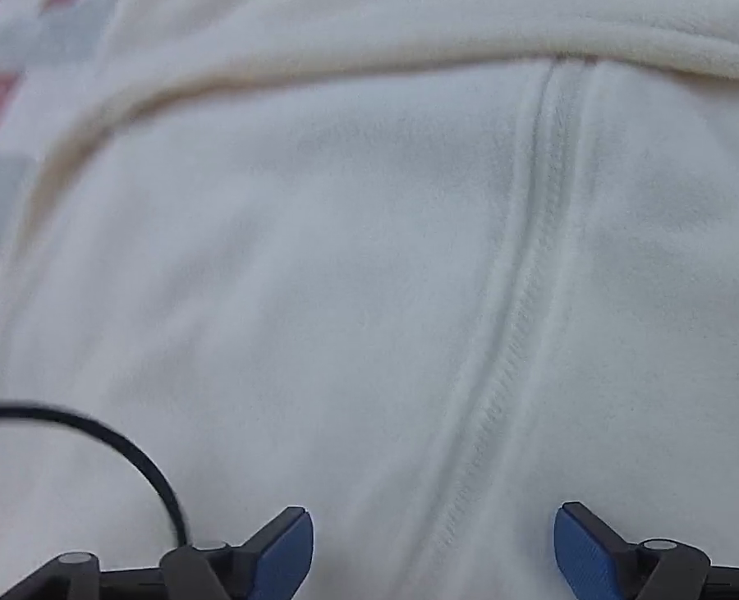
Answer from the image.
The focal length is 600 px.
What's the z-distance of the spot at pixel 517,533 from the camera?
Maybe 13.8 centimeters.

quick q: the spot at pixel 170,142 farther from cam than the spot at pixel 485,177? (Y/N)
Y

how far between the spot at pixel 652,599 and the spot at pixel 517,533
roughly 7.3 centimeters

Between the spot at pixel 2,350 and the spot at pixel 616,119, what's closest to the camera?
The spot at pixel 616,119 is nearer the lens.

